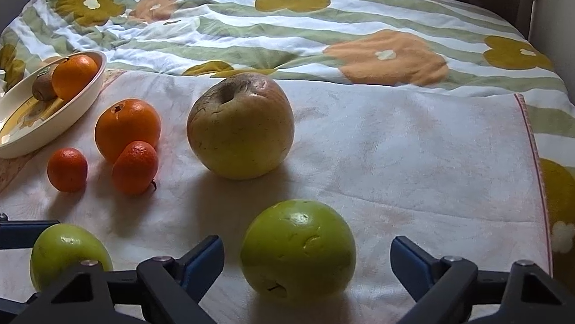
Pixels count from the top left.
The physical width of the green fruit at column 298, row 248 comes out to 0.047 m.
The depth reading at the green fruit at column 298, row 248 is 0.122 m.
